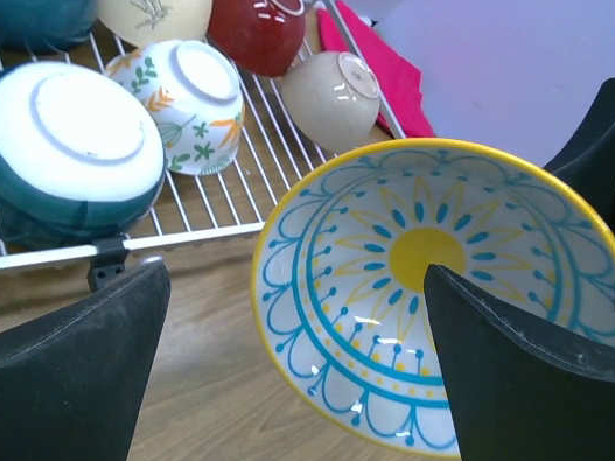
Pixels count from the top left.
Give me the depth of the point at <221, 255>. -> 0.398 m
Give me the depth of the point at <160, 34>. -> 0.378 m
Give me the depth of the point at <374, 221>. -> 0.184 m
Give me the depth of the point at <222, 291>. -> 0.383 m
